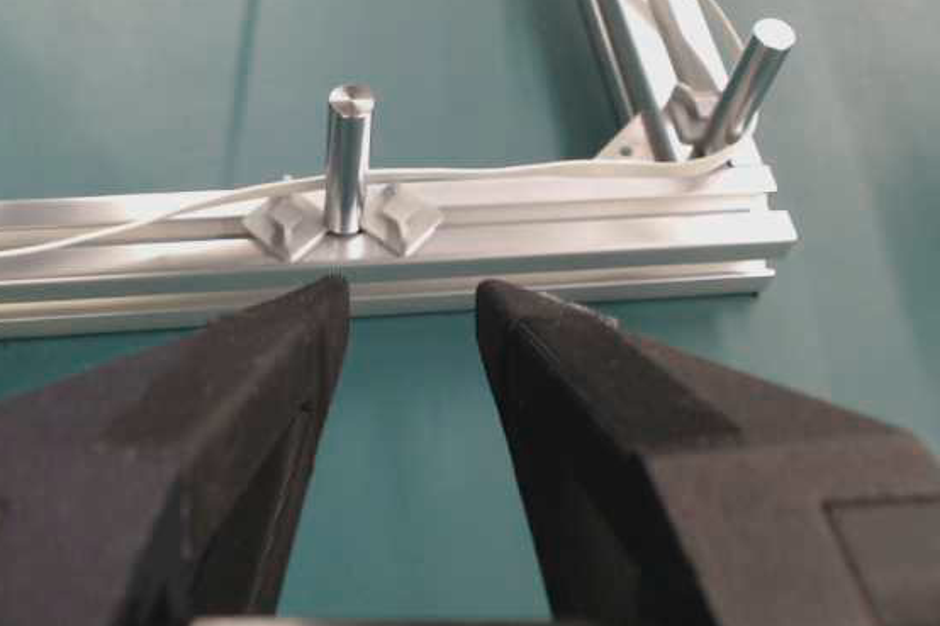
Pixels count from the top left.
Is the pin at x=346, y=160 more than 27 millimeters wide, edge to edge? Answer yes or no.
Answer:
No.
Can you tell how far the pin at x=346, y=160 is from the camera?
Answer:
That's 293 millimeters.
